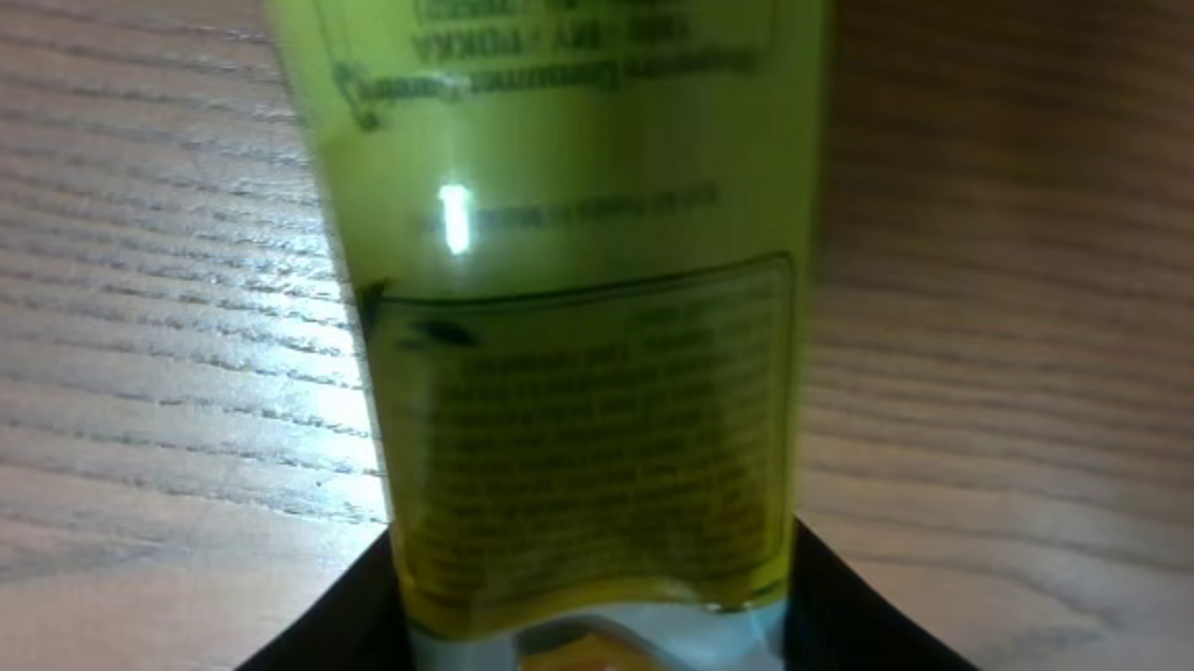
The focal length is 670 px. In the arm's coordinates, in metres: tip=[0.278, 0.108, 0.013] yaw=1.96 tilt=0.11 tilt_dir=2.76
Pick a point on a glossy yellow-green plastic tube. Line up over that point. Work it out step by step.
Glossy yellow-green plastic tube: pixel (583, 341)
Spot straight below the gripper: (564, 441)
Offset right in the image ≈ 0.000 m
Offset up in the image ≈ 0.041 m
Image right, in the arm's axes = (cos(yaw), sin(yaw)) = (cos(1.96), sin(1.96)) = (-0.379, 0.925)
Image up, in the arm's axes = (-sin(yaw), cos(yaw)) = (-0.925, -0.379)
Move = offset right × image right + offset up × image up = 0.000 × (-0.379, 0.925) + 0.041 × (-0.925, -0.379) = (-0.038, -0.016) m
Target = tip + move = (0.278, 0.108) + (-0.038, -0.016) = (0.240, 0.092) m
Length of the move = √((-0.038)² + (-0.016)²) = 0.041 m
Lined up before the move (within 0.02 m)? 0.041 ≥ 0.02, so no
